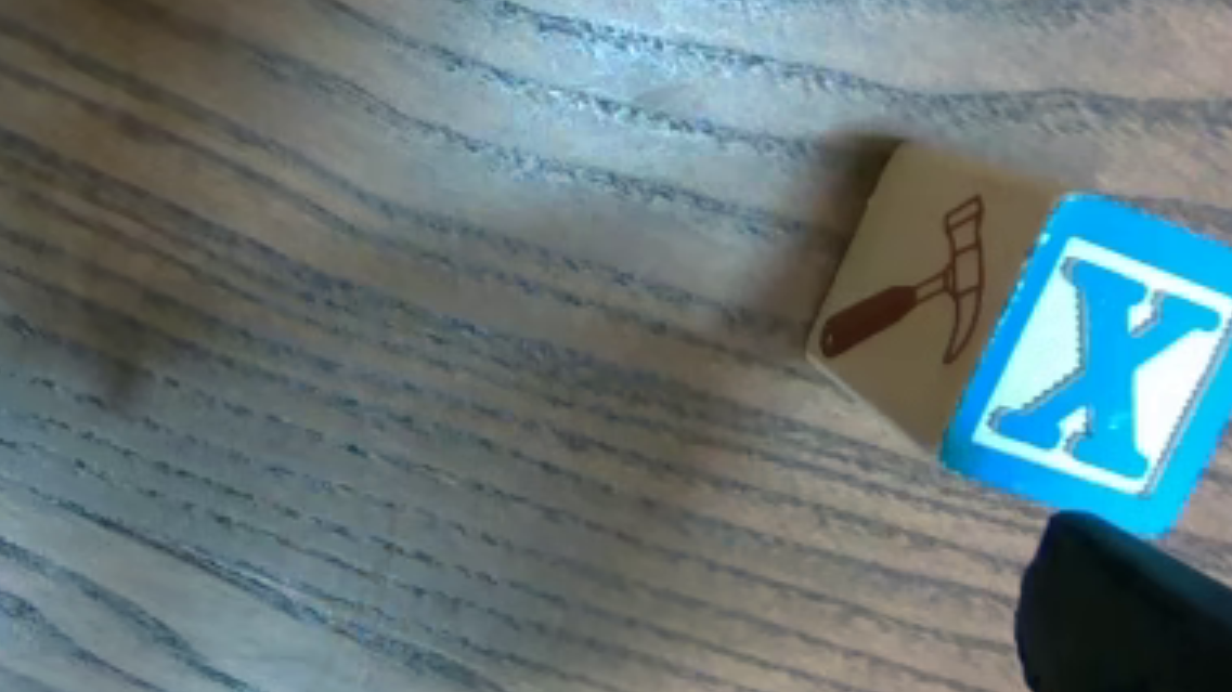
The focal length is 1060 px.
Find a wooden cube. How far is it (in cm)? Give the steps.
Pixel: (1051, 329)
Endpoints: (984, 478), (1099, 198)
Size in the image = sqrt((1099 - 984)**2 + (478 - 198)**2) = 303 px
Real size ~ 3.0 cm
Distance = focal length * real size / size in the image = 1060 * 3.0 / 303 = 10.5 cm
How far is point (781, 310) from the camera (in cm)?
13.4
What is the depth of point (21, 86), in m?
0.117
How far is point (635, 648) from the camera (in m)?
0.142
